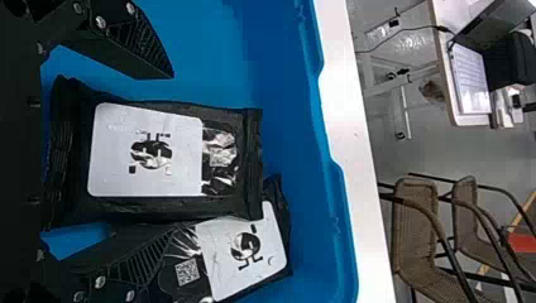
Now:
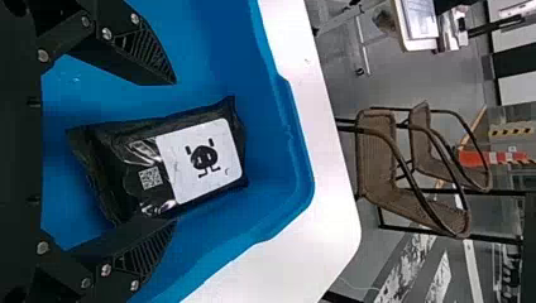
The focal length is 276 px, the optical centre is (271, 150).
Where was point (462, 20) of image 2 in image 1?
[516, 97]
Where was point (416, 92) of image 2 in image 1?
[461, 163]
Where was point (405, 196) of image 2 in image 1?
[447, 282]
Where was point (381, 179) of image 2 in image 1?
[417, 255]
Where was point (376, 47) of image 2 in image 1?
[419, 113]
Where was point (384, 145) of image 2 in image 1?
[424, 218]
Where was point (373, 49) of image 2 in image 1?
[416, 115]
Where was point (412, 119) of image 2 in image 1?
[457, 192]
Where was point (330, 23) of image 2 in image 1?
[375, 88]
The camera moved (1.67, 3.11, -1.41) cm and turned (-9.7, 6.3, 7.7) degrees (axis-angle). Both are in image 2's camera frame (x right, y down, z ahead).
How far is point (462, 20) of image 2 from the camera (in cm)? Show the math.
Match in image 1: (516, 97)
Lens distortion: small
Without the rotation = (516, 97) rotated by (9.7, -6.3, -7.7) degrees = (466, 23)
Parallax in x = 466 - 462 = 4 px, too small to triangulate
Depth by eye ≈ 153.8 cm
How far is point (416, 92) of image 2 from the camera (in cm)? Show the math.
Match in image 1: (461, 163)
Lens distortion: small
Without the rotation = (461, 163) rotated by (9.7, -6.3, -7.7) degrees = (418, 94)
Parallax in x = 418 - 416 = 2 px, too small to triangulate
Depth by eye ≈ 314.3 cm
